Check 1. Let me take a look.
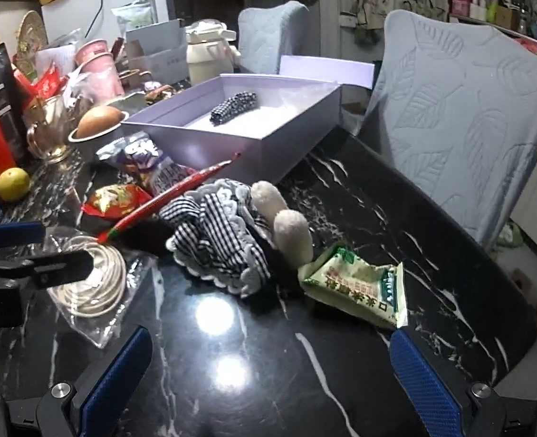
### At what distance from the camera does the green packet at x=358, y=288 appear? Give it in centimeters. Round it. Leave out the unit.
17

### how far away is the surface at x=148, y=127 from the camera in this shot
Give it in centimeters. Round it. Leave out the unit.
31

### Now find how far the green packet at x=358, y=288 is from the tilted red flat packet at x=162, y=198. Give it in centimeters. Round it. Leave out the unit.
16

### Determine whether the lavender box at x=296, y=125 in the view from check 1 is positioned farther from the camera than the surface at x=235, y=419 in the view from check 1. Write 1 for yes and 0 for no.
1

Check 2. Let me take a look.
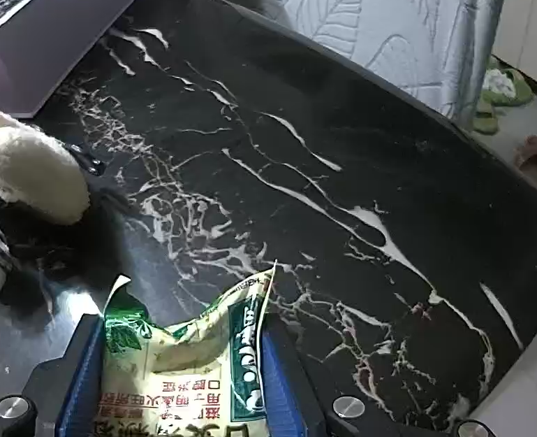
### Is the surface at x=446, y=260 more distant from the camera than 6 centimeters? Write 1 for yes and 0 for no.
1

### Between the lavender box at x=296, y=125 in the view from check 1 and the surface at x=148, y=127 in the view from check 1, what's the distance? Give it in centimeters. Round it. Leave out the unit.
17

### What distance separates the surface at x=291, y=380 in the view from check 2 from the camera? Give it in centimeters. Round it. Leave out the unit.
9

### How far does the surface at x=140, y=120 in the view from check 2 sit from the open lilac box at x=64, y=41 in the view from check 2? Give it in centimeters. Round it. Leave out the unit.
9

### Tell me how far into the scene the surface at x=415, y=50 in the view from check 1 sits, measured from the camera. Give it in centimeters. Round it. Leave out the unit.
49

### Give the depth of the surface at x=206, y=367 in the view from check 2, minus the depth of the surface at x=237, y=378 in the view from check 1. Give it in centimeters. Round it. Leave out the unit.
-4

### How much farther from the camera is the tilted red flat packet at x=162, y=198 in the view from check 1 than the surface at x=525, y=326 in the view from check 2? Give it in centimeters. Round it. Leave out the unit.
9

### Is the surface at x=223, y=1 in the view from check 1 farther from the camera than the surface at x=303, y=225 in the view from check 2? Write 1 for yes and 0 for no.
1

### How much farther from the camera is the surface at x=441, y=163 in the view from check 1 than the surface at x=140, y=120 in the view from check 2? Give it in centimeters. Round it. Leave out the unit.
26

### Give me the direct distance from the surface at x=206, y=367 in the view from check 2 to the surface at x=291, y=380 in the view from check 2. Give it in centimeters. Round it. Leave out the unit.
3

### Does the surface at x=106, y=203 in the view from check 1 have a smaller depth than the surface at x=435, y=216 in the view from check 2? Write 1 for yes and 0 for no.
0

